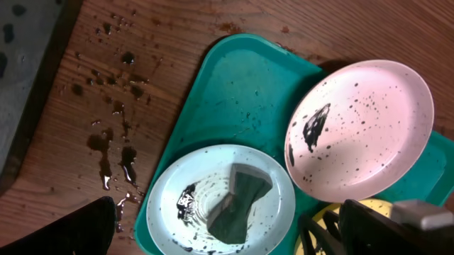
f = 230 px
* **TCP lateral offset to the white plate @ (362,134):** 17.5 centimeters right
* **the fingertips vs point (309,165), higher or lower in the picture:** lower
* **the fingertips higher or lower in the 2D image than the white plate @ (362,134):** lower
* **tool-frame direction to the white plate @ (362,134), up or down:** down
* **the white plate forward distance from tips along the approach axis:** 19.3 centimeters
